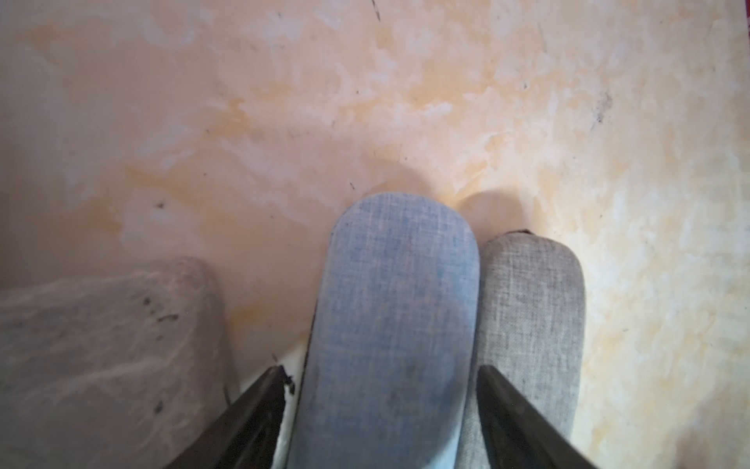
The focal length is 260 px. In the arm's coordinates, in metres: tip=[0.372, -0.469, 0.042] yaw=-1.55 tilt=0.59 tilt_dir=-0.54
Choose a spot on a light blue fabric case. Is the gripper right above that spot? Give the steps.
Light blue fabric case: at (390, 308)
Spot straight below the gripper: (377, 380)
Offset right in the image ≈ 0.002 m
Offset up in the image ≈ 0.027 m
Image right, in the arm's axes = (cos(yaw), sin(yaw)) = (cos(-1.55), sin(-1.55)) = (0.021, -1.000)
Image up, in the arm's axes = (-sin(yaw), cos(yaw)) = (1.000, 0.021)
Move = offset right × image right + offset up × image up = 0.002 × (0.021, -1.000) + 0.027 × (1.000, 0.021) = (0.027, -0.001) m
Target = tip + move = (0.372, -0.469) + (0.027, -0.001) = (0.399, -0.470) m
Distance to move = √(0.027² + (-0.001)²) = 0.027 m
Lined up (within 0.02 m)? 0.027 ≥ 0.02, so no
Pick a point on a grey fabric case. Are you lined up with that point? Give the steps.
Grey fabric case: at (532, 308)
Spot straight below the gripper: (377, 380)
Offset right in the image ≈ 0.064 m
Offset up in the image ≈ 0.022 m
Image right, in the arm's axes = (cos(yaw), sin(yaw)) = (cos(-1.55), sin(-1.55)) = (0.021, -1.000)
Image up, in the arm's axes = (-sin(yaw), cos(yaw)) = (1.000, 0.021)
Move = offset right × image right + offset up × image up = 0.064 × (0.021, -1.000) + 0.022 × (1.000, 0.021) = (0.023, -0.064) m
Target = tip + move = (0.372, -0.469) + (0.023, -0.064) = (0.395, -0.533) m
Distance to move = √(0.023² + (-0.064)²) = 0.068 m
Lined up (within 0.02 m)? 0.068 ≥ 0.02, so no
